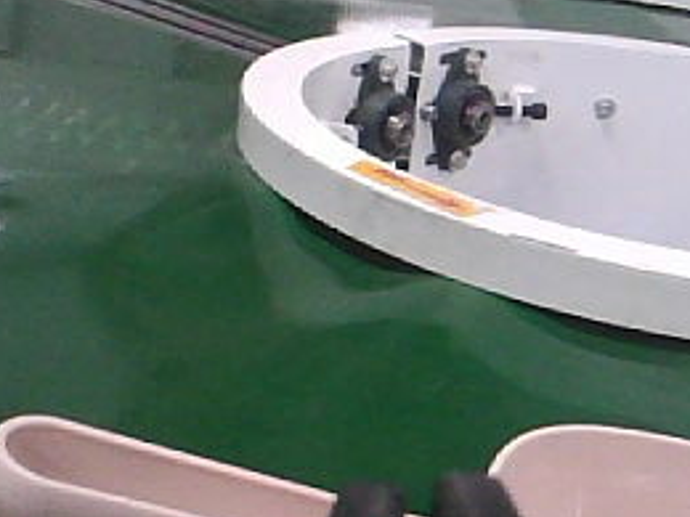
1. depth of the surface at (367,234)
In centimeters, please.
Estimated at 69 centimeters.
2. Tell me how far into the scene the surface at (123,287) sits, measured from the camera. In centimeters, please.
Around 62 centimeters.
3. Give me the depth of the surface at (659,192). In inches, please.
The surface at (659,192) sits about 46 inches away.
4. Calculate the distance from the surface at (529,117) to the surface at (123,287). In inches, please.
It's about 24 inches.
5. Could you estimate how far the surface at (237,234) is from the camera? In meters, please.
About 0.70 meters.
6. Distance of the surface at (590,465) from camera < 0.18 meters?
Nope
